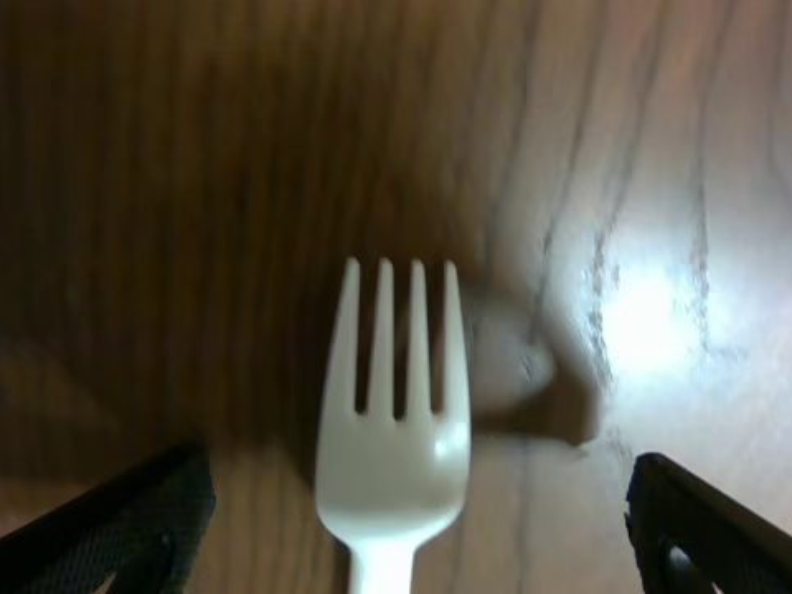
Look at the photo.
- The white utensil handle is the target. How far do I shift sideways and vertically to align (centimeters)? Tell me briefly.
- Go 0.6 cm to the left and 1.5 cm down.
- How much should the hand move up or down, in its own frame, to line up with the white fork (centimeters)? Tell me briefly.
- Shift 1.1 cm up to line up.
- The white fork, left or right of the fingertips, and how much (centimeters)? Tell me briefly.
- Estimate: 0.3 cm to the left.
